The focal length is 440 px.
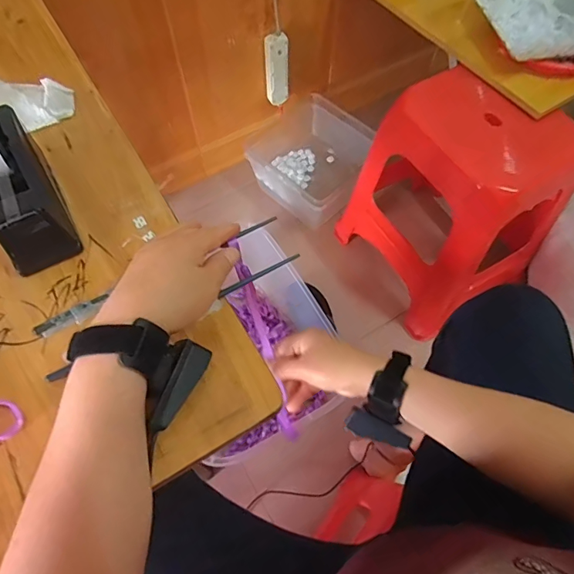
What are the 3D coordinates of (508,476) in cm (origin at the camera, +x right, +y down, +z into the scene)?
(20.7, 17.7, 41.6)

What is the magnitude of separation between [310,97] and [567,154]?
776 mm

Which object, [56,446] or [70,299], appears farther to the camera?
[70,299]

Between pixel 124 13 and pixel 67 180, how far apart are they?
644 mm

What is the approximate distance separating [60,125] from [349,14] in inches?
38.32

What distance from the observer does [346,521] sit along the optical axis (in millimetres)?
717

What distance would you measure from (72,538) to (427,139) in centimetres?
82.3

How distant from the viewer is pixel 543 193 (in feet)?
2.822

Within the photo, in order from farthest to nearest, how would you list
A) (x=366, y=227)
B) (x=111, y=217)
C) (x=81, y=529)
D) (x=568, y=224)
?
(x=366, y=227) → (x=568, y=224) → (x=111, y=217) → (x=81, y=529)

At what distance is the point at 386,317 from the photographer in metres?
1.177

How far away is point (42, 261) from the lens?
1.346 feet

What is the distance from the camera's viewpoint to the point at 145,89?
104.4 centimetres

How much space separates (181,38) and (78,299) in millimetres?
847

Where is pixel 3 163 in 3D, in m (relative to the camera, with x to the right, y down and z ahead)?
(-0.251, -0.109, 0.392)

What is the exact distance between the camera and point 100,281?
1.336 feet

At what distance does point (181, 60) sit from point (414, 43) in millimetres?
640

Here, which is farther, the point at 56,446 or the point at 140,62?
the point at 140,62

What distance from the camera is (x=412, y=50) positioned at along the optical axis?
48.89 inches

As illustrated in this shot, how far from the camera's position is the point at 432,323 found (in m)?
1.066

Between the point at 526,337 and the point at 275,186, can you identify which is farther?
the point at 275,186

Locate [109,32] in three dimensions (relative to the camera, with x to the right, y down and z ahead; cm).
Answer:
(-36.9, -52.8, 91.7)

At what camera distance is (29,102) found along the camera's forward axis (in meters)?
0.508

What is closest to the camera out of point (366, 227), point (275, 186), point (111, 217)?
point (111, 217)
